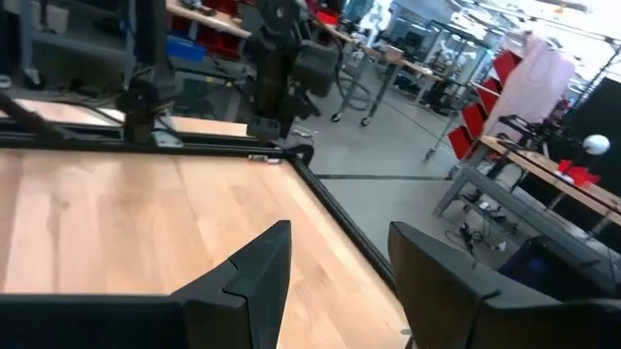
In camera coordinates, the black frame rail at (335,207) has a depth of 72 centimeters.
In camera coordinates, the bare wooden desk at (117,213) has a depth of 50 centimeters.
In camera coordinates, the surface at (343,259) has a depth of 61 centimeters.
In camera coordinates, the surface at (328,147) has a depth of 328 centimeters.
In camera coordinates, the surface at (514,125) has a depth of 270 centimeters.
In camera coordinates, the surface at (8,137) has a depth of 52 centimeters.
